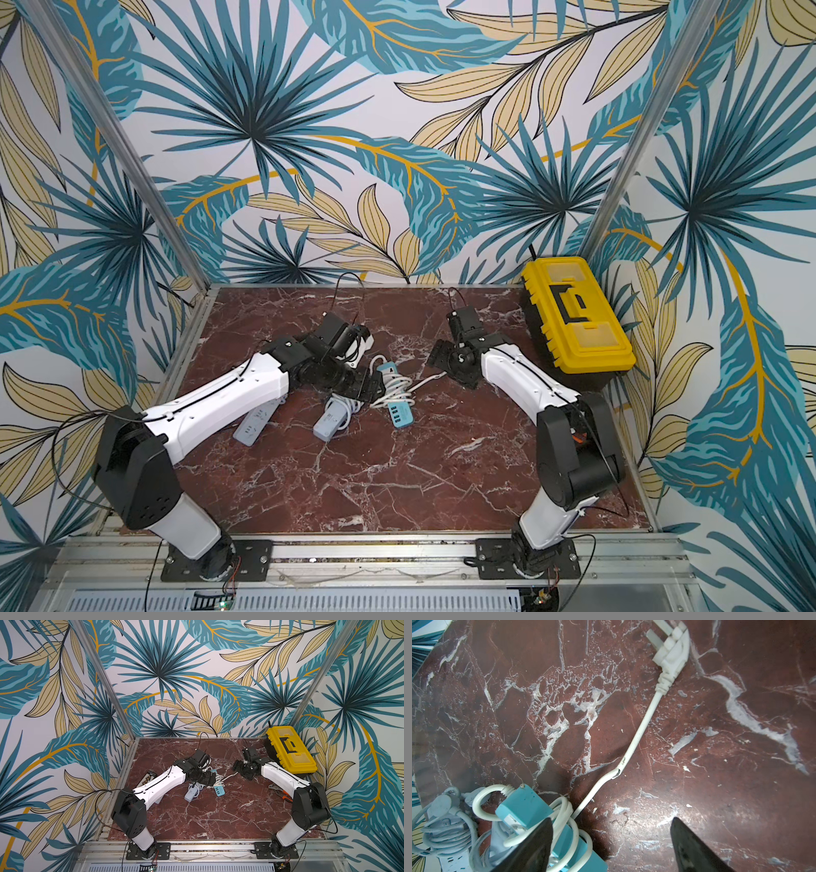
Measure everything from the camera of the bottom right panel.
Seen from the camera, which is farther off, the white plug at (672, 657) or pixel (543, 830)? Looks like the white plug at (672, 657).
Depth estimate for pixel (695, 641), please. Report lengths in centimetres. 14.1 cm from the camera.
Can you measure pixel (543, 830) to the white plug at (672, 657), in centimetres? 16.8 cm or so.
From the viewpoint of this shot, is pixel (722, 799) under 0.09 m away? No
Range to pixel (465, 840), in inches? About 11.9 in.
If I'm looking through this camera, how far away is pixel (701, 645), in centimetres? Approximately 13.9 cm.
